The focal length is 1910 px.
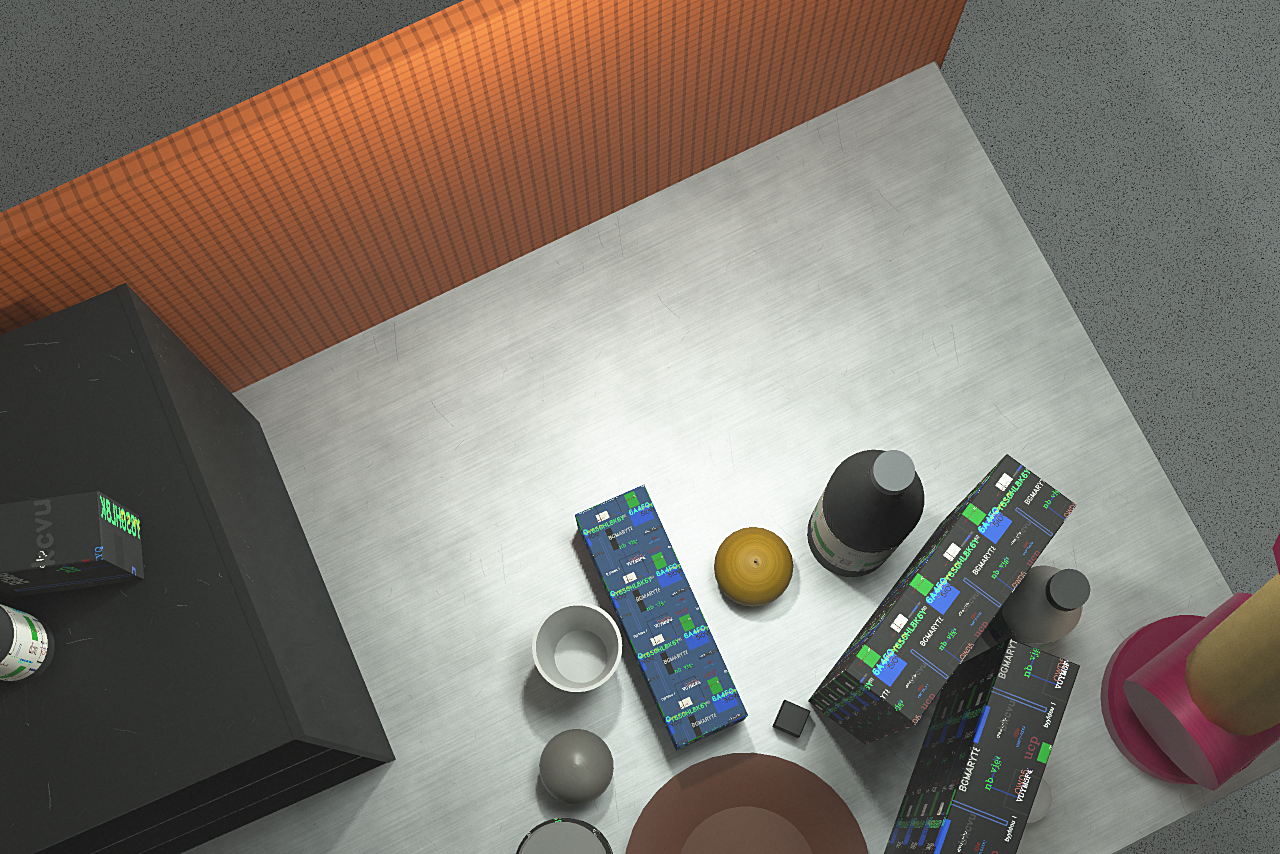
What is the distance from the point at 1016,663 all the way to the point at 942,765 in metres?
0.137

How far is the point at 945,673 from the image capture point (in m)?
1.322

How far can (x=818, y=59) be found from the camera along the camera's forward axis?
1.597 meters

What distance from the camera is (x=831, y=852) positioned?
1.597 meters

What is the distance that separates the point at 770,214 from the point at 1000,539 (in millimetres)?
487

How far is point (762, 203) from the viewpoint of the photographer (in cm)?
172.5

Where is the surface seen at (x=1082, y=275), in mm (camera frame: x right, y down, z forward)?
(562, -192, 2425)

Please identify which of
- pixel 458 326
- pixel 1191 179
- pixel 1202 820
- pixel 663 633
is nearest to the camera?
pixel 663 633

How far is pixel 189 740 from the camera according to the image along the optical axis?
1.194 m

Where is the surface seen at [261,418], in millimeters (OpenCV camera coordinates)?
(-334, -7, 1686)

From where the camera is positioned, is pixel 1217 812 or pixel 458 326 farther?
pixel 1217 812

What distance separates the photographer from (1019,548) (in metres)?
1.340

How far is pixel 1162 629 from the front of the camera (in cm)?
160.9

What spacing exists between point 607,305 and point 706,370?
0.106m

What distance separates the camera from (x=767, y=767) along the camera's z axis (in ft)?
5.277

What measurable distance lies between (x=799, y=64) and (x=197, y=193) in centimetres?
55.3

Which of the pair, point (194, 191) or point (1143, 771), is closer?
point (194, 191)
